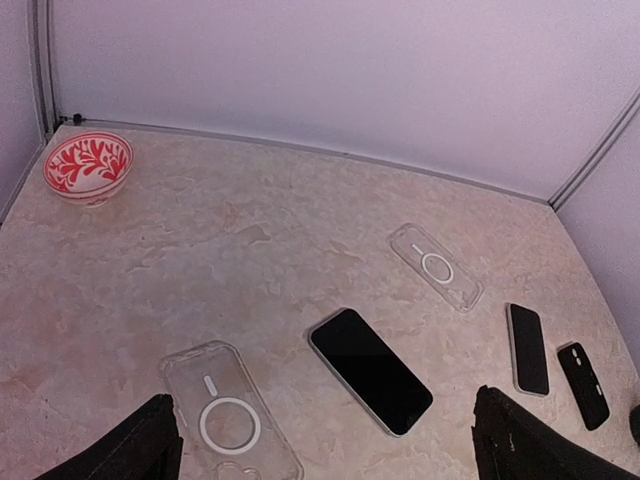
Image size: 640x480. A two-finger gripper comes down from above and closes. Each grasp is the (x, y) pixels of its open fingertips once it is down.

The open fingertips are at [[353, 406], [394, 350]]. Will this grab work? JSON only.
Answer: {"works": true}

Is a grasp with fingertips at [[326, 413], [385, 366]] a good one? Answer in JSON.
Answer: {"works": false, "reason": "finger_hits_object"}

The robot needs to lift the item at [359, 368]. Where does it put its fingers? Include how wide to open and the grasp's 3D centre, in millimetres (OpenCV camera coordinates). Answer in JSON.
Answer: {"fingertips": [[342, 396], [396, 350]], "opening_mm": 90, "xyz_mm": [53, 141, 358]}

